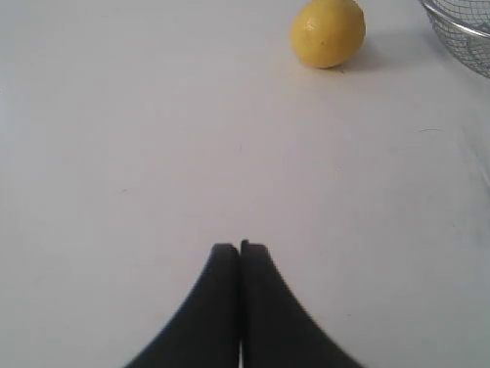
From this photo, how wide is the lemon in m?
0.061
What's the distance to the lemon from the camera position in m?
0.373
